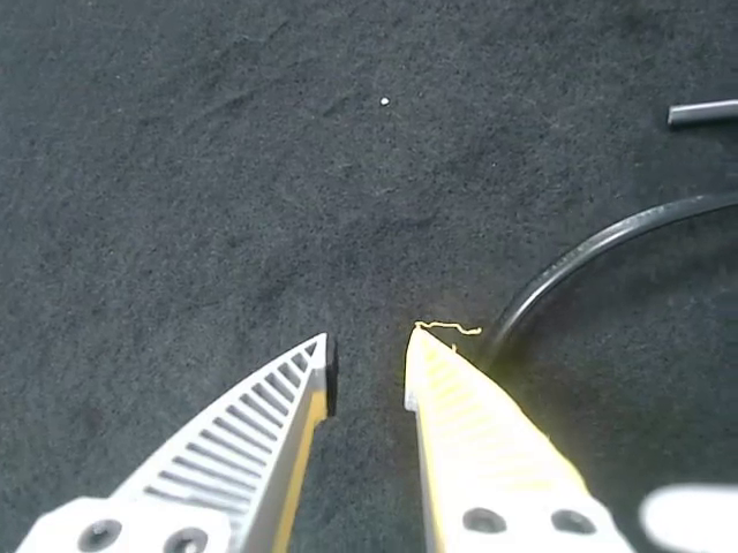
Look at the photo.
Looking at this photo, what's the depth of the table located at (230, 138)? -> 6.5 inches.
which of the surface at (91, 175) and the surface at (495, 455) does the camera see from farther away -> The surface at (91, 175).
I'd like the distance from the camera to the surface at (305, 103). -> 6.4 inches.
How much distance separates the camera from the surface at (119, 433)? -> 6.2 inches.
Estimate how far from the lens the surface at (195, 407) is. -> 6.1 inches.
From the surface at (91, 175), how far is the table located at (230, 138)? -> 2.0 inches.
Estimate the camera's range to the surface at (384, 514). -> 5.4 inches.
I'd like to know the distance between the surface at (384, 514) and the surface at (195, 407). -> 2.5 inches.
